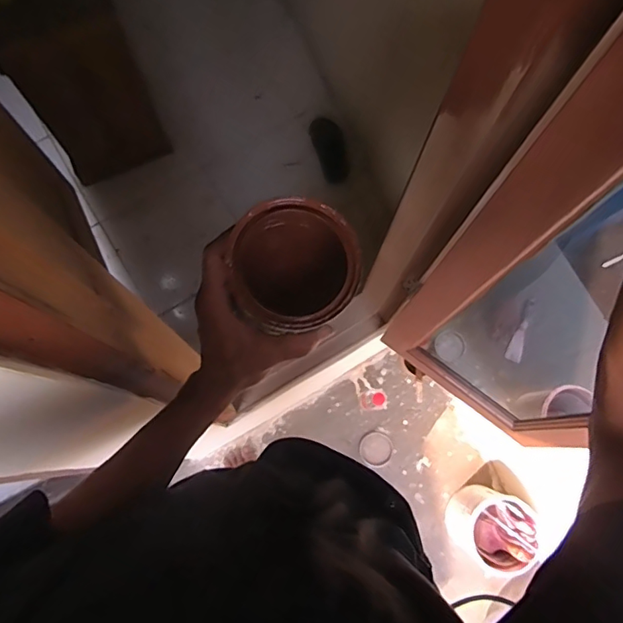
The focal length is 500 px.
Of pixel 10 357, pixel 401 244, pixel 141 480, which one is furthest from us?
pixel 401 244

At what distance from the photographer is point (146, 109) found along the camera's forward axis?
63.21 inches

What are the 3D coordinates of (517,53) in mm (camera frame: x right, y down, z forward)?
(168, -210, 407)

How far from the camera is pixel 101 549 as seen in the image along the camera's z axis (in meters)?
0.432

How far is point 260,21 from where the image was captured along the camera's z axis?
6.216ft

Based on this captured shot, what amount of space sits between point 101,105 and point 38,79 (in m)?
0.192

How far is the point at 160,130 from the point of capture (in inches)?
66.14

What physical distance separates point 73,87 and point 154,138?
296mm

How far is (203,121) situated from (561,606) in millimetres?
1775

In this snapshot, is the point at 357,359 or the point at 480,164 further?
the point at 357,359

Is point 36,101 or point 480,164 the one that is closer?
point 480,164

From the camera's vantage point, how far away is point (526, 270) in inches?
55.62

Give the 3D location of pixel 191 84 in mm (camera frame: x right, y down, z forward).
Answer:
(-448, -845, 1859)

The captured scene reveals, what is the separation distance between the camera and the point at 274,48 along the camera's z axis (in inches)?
73.54

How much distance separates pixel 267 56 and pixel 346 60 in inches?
12.39

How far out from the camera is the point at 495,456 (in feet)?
4.492

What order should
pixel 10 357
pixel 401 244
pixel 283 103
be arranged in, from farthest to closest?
pixel 283 103, pixel 401 244, pixel 10 357

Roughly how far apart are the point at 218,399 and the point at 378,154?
4.621 feet

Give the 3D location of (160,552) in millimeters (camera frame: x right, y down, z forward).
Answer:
(-131, 210, 435)

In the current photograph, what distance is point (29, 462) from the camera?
469 millimetres

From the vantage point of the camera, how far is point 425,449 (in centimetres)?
138.8

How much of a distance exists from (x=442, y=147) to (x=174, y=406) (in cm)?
40.8

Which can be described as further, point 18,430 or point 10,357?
point 18,430
